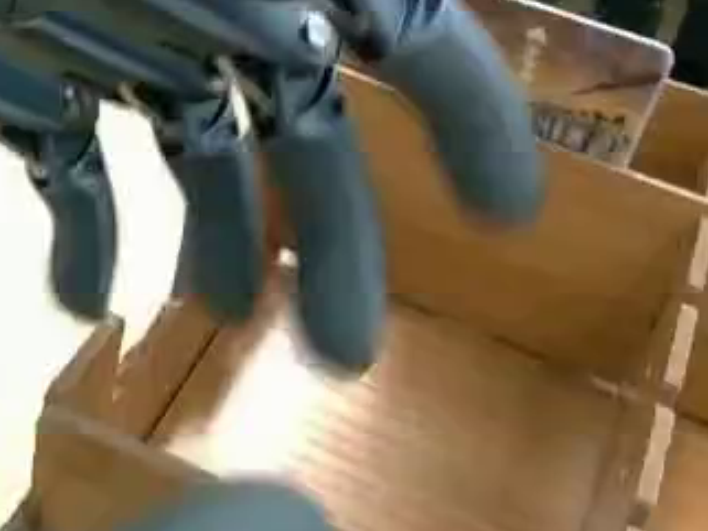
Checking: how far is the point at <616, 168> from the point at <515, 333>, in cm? Around 5.4 cm, point to point.
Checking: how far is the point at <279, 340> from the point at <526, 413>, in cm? Around 6.3 cm, point to point.
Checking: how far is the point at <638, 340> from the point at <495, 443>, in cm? Around 4.4 cm, point to point.
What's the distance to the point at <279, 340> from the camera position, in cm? 23.8 cm, roughly.
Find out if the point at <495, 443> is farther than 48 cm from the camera No
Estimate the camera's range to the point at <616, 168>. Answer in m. It's roughly 0.211 m from the lens.
